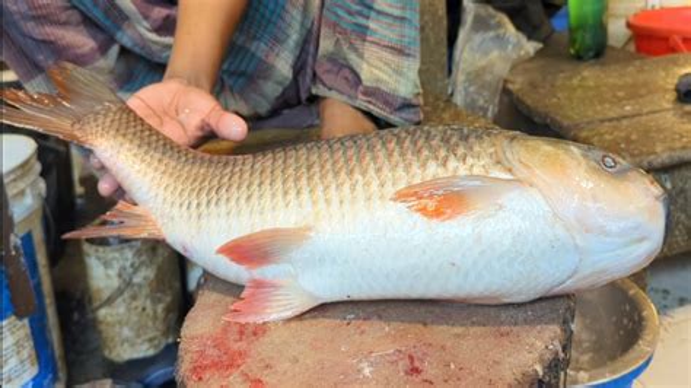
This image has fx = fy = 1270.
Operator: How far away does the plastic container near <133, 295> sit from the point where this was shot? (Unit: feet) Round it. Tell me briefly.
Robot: Seen from the camera, the plastic container near <133, 295> lies at a depth of 7 ft.
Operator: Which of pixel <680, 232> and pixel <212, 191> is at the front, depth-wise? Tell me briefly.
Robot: Between pixel <680, 232> and pixel <212, 191>, the one more in the foreground is pixel <212, 191>.
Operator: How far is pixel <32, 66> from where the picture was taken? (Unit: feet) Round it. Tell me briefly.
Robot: The distance from the camera to pixel <32, 66> is 6 ft.
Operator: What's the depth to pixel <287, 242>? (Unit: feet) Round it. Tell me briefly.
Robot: In camera coordinates, pixel <287, 242> has a depth of 4 ft.
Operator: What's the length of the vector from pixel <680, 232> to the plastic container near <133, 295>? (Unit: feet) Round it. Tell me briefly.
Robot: From pixel <680, 232> to the plastic container near <133, 295> it is 3 ft.
